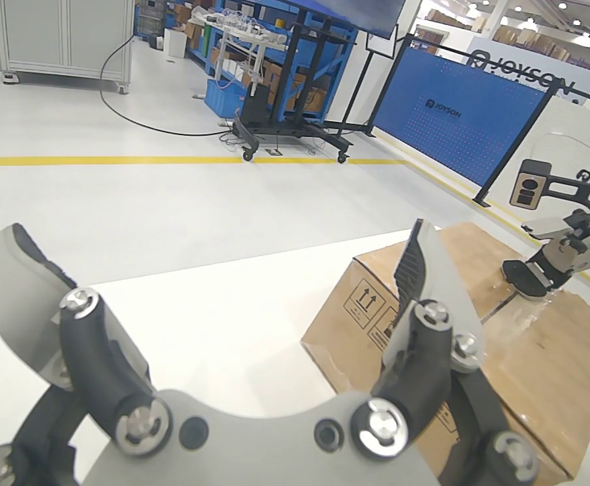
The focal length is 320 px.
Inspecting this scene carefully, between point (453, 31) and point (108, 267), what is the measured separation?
478.7 centimetres

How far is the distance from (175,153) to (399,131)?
2638 millimetres

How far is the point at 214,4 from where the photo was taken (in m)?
3.822

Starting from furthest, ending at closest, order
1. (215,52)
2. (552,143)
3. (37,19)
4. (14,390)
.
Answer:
(215,52), (552,143), (37,19), (14,390)

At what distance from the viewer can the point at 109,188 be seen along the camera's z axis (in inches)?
59.66

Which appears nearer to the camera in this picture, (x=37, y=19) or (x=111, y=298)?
(x=111, y=298)

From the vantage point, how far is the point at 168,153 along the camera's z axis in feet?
6.528

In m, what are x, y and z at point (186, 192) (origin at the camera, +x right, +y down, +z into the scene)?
(-0.611, -0.281, 1.712)

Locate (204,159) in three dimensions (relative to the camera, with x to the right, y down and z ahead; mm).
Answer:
(-624, -576, 2085)

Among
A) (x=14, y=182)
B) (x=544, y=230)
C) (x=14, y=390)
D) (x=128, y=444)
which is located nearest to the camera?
(x=128, y=444)

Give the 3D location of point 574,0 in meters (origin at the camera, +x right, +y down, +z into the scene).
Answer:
(4.265, -3.628, 4.409)

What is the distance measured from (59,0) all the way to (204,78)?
1.929 m

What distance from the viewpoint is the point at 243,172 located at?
209.7 cm

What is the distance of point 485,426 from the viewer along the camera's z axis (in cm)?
7.7

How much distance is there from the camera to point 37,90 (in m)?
2.074

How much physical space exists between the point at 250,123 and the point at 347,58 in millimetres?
1338

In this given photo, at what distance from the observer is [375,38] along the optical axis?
2695 mm

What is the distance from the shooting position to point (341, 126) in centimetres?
338.2

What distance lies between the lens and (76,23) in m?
2.034

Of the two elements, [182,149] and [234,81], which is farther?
[234,81]

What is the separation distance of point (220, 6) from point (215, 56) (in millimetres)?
746

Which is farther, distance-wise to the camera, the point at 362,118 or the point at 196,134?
the point at 362,118

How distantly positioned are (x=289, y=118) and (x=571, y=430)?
2.925 meters
